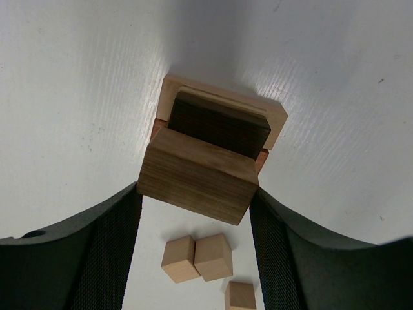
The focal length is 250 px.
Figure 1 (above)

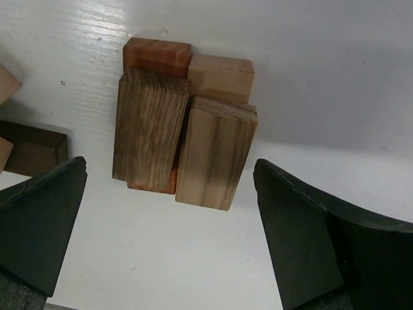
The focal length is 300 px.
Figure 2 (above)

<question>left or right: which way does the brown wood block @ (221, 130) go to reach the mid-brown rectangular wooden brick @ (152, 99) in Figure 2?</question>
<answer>left</answer>
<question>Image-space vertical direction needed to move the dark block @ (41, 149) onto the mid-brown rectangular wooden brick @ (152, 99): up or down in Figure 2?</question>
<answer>up</answer>
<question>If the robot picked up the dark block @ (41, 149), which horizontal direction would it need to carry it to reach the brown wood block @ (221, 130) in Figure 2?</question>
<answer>right</answer>
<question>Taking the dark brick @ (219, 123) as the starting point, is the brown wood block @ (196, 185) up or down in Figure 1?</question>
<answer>down</answer>
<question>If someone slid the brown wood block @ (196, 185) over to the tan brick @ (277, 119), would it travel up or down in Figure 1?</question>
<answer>up</answer>
